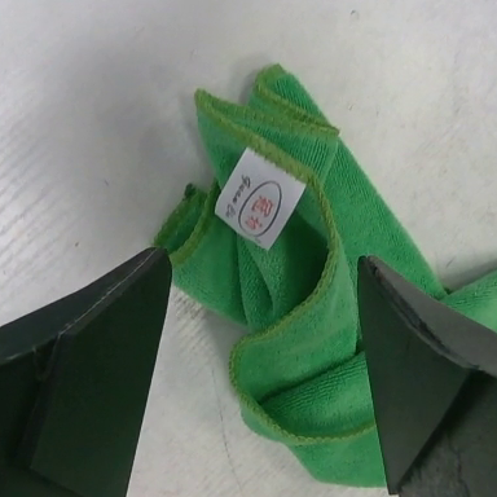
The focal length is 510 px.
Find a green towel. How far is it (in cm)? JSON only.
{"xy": [294, 355], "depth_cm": 20.7}
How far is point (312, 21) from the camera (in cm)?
21.0
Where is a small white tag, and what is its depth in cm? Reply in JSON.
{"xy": [262, 199], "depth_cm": 17.7}
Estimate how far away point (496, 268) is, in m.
0.269
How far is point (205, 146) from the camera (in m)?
0.206
